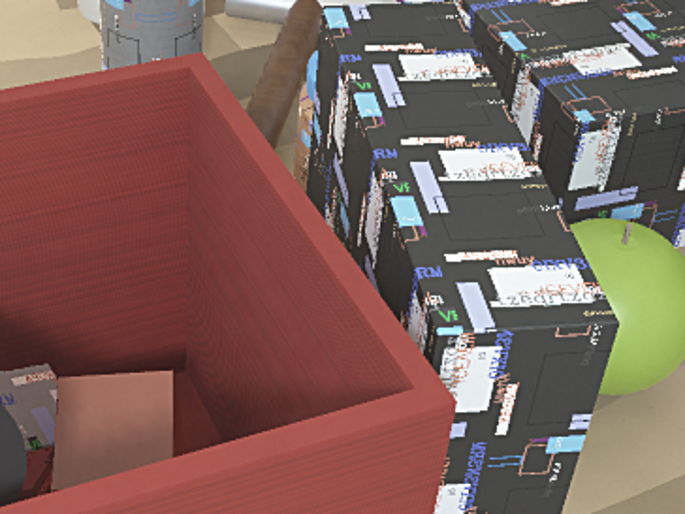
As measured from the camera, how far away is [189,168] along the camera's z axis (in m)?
0.52

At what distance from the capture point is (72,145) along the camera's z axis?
488 mm

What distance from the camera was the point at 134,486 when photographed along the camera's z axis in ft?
1.09

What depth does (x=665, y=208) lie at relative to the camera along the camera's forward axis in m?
0.68

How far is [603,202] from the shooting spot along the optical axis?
0.66 meters

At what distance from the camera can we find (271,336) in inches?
18.61
